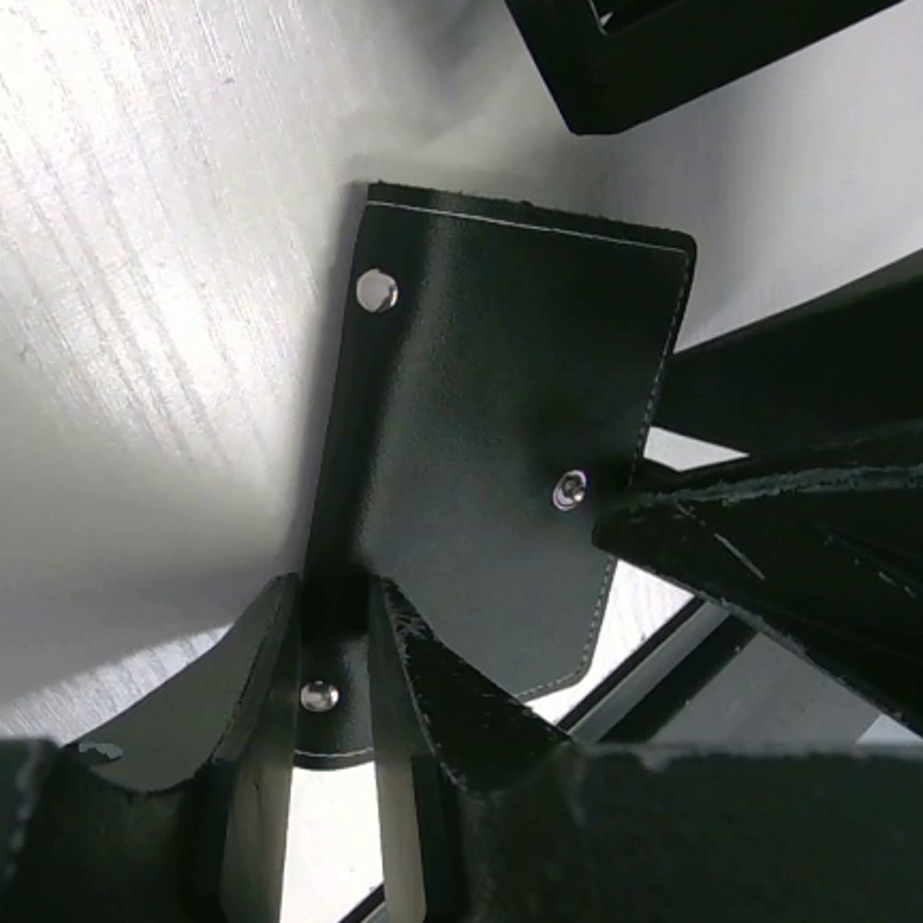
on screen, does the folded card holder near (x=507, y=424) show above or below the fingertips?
Above.

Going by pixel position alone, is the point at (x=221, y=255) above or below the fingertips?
Above.

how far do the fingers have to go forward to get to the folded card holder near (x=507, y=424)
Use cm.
2.3 centimeters.

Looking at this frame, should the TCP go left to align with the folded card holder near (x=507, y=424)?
No.

